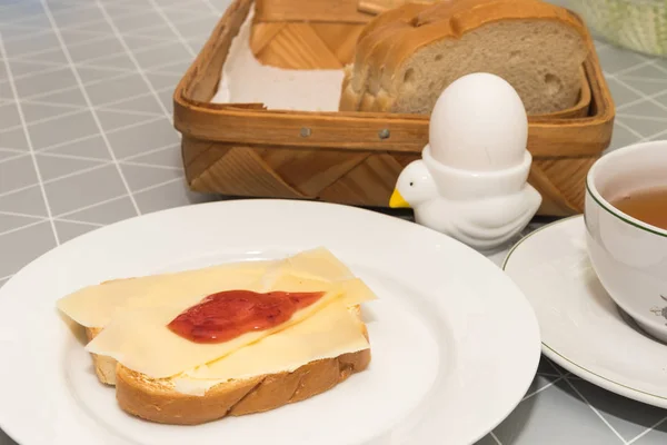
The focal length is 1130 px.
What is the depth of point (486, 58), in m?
0.610
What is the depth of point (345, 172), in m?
0.572
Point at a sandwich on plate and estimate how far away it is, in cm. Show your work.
Pixel: (226, 335)
Opposite edges: (86, 348), (364, 324)
Size in pixels = √((364 − 86)² + (348 − 324)²) = 279 px
Actual size ≈ 11.1 cm
Distance = focal length × actual size / size in pixels = 1130 × 11.1 / 279 = 45.0 cm
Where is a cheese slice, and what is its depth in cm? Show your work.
Pixel: (195, 285)
Opposite edges: (59, 307), (339, 260)
Size in pixels = √((339 − 59)² + (307 − 260)²) = 284 px
Actual size ≈ 12.1 cm
Distance = focal length × actual size / size in pixels = 1130 × 12.1 / 284 = 48.1 cm
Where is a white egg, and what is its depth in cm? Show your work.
Pixel: (478, 125)
Opposite edges: (430, 144), (524, 107)
Size in pixels = √((524 − 430)² + (144 − 107)²) = 101 px
Actual size ≈ 4.7 cm
Distance = focal length × actual size / size in pixels = 1130 × 4.7 / 101 = 52.6 cm
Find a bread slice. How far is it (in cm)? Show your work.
Pixel: (226, 393)
Opposite edges: (117, 397), (368, 364)
Size in pixels = √((368 − 117)² + (397 − 364)²) = 253 px
Actual size ≈ 9.8 cm
Distance = focal length × actual size / size in pixels = 1130 × 9.8 / 253 = 43.8 cm
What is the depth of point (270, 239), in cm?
53.7
